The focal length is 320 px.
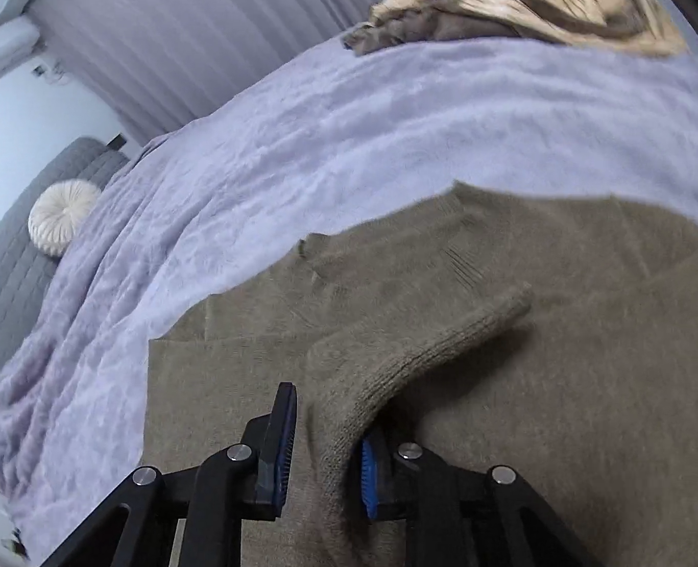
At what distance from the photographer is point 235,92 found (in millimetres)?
1438

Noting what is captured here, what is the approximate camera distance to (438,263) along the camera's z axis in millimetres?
177

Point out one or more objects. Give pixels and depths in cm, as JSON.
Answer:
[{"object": "sleeve", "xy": [434, 353], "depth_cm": 10.5}]

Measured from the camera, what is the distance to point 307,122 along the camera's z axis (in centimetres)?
43.2

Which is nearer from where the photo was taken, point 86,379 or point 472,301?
point 472,301

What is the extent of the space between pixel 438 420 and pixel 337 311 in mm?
93

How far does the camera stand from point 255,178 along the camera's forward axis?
369 mm

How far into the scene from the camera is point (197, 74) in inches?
52.18

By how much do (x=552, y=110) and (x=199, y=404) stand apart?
36.2 centimetres

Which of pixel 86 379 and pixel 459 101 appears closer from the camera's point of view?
pixel 459 101

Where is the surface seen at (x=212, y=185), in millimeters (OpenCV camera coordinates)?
(-217, -165, 460)

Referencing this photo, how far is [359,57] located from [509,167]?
52.6cm

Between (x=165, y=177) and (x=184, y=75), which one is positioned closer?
(x=165, y=177)

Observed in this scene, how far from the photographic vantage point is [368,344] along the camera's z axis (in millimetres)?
166

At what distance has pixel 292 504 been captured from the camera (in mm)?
128

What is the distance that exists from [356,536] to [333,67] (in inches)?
30.75

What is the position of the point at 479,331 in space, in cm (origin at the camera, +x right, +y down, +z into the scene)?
(5.0, 1.7, 11.1)

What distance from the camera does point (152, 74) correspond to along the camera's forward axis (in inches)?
50.51
